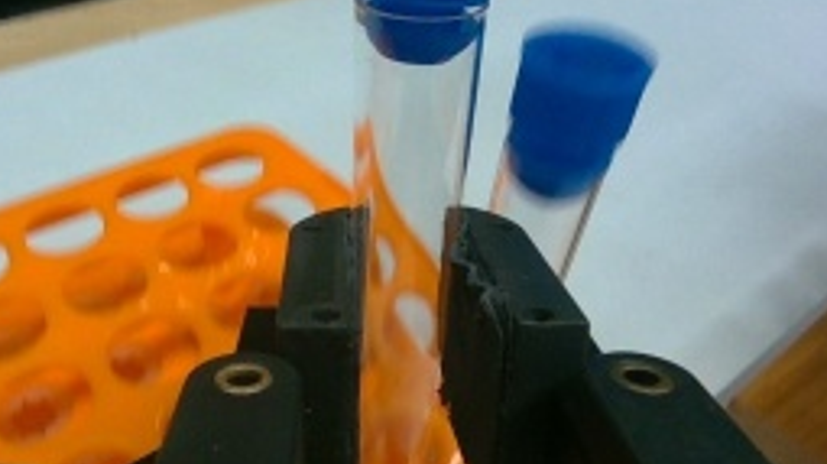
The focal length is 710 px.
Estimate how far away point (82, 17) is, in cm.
40.7
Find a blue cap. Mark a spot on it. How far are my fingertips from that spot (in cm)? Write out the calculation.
Where the fingertips would meet: pixel (394, 294), depth ≈ 11.4 cm
Blue cap: pixel (585, 69), depth ≈ 8.6 cm
Forward = object depth - fingertip depth = 8.6 - 11.4 = -2.8 cm
Right of the fingertips ≈ 2.1 cm
Down from the fingertips ≈ -2.9 cm
Straight-line distance = √(forward² + right² + down²) = √((-2.8)² + 2.1² + (-2.9)²) = 4.5 cm
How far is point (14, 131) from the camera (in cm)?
28.0
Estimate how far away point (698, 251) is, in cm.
24.4
